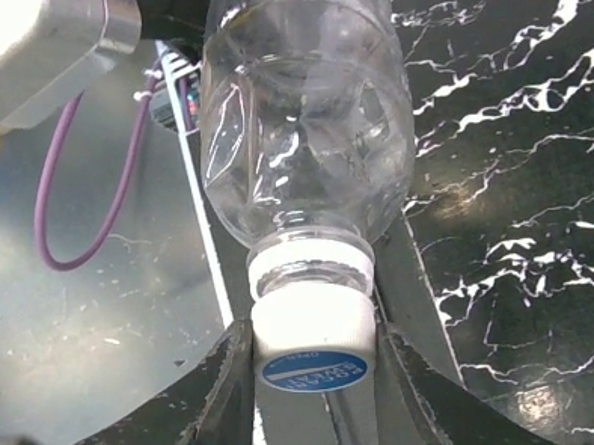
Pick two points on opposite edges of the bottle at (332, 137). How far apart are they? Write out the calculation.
Actual span: about 5.8 cm
Opposite edges: (203, 141), (412, 135)
Apparent span = sqrt((412 - 203)^2 + (141 - 135)^2) = 209 px
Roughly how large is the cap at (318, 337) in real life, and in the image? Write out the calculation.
Actual span: about 2.6 cm
Opposite edges: (255, 337), (374, 337)
Apparent span = 374 - 255 = 119 px
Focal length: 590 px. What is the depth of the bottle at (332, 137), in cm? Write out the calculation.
Distance = focal length * actual span / apparent span = 590 * 5.8 / 209 = 16.4 cm
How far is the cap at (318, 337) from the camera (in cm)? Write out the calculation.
Distance = focal length * actual span / apparent span = 590 * 2.6 / 119 = 12.9 cm
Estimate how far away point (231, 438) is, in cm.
8.2
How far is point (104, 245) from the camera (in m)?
0.552
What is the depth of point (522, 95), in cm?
46.2
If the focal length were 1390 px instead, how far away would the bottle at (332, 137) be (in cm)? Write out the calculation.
Distance = focal length * actual span / apparent span = 1390 * 5.8 / 209 = 38.6 cm
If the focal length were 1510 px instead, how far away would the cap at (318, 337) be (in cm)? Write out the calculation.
Distance = focal length * actual span / apparent span = 1510 * 2.6 / 119 = 33.0 cm
